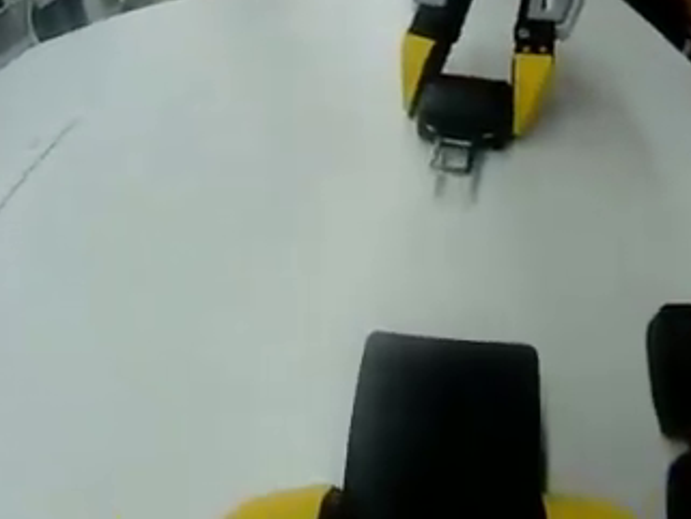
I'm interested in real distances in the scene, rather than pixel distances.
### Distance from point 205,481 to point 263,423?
About 2.9 centimetres

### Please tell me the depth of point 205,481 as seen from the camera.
About 13.2 centimetres

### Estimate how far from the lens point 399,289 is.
About 17.5 centimetres

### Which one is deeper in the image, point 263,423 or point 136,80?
Point 136,80

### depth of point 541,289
About 16.6 centimetres

